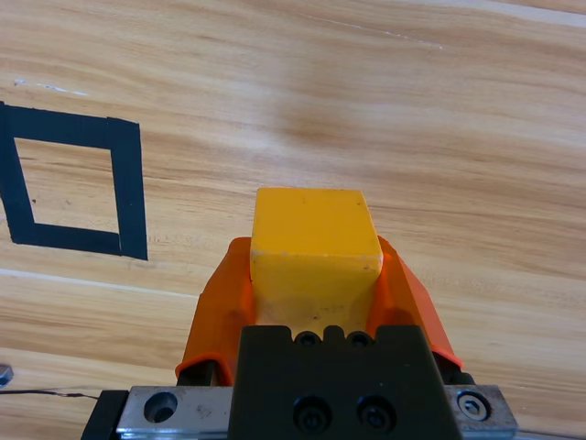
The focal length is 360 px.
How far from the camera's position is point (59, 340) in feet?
1.03

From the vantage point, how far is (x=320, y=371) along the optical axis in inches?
2.92

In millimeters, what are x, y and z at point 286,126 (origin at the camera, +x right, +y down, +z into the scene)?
(-4, -61, 215)

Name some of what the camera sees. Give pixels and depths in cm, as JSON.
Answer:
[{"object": "yellow cube", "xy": [314, 239], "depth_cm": 12.4}]

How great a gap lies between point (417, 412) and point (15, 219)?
0.29m

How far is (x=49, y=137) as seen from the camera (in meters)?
0.22

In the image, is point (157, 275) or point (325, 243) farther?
point (157, 275)

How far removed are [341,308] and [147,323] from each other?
224 millimetres

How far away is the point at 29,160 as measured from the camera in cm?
23.3

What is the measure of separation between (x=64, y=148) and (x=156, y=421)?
210 millimetres

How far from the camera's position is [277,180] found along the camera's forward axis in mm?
232

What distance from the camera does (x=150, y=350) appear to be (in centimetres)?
31.4

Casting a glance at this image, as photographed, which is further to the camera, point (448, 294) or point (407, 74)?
point (448, 294)

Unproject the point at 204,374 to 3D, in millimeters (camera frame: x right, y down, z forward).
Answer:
(-22, 37, 89)

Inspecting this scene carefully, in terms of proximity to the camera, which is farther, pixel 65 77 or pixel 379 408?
pixel 65 77

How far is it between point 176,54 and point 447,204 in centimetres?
18.9

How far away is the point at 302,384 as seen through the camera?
7.2 centimetres

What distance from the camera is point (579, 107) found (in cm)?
20.2
